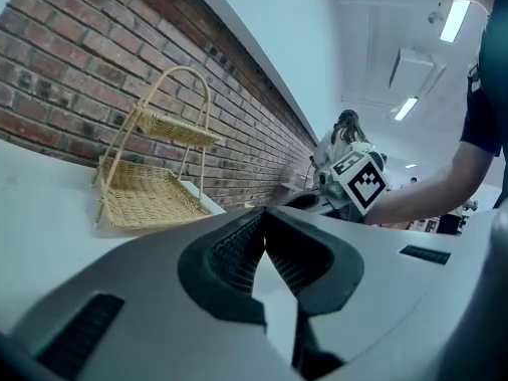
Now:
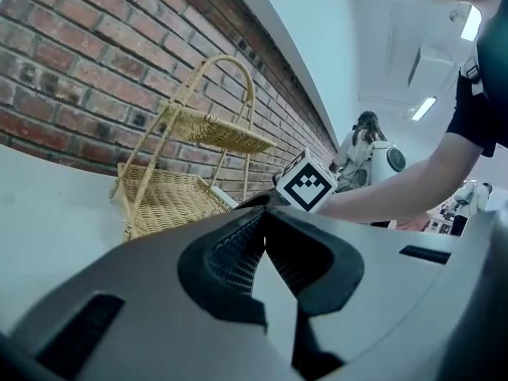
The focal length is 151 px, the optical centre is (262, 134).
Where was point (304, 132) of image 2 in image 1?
[282, 131]
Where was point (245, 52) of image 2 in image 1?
[216, 58]
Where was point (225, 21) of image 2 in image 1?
[196, 30]
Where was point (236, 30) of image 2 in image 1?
[207, 38]
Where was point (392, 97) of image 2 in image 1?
[374, 97]
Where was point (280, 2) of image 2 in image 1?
[246, 11]
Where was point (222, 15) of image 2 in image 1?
[193, 25]
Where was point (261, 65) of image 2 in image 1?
[233, 70]
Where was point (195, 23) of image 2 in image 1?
[168, 34]
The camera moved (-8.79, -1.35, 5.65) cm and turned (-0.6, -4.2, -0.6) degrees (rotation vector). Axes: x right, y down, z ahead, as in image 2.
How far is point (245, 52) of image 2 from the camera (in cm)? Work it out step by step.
Same point in image 1: (216, 58)
Lens distortion: too large to triangulate
Depth ~ 58.7 cm
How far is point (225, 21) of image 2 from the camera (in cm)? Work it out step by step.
Same point in image 1: (196, 30)
Lens distortion: too large to triangulate
Depth ~ 47.2 cm
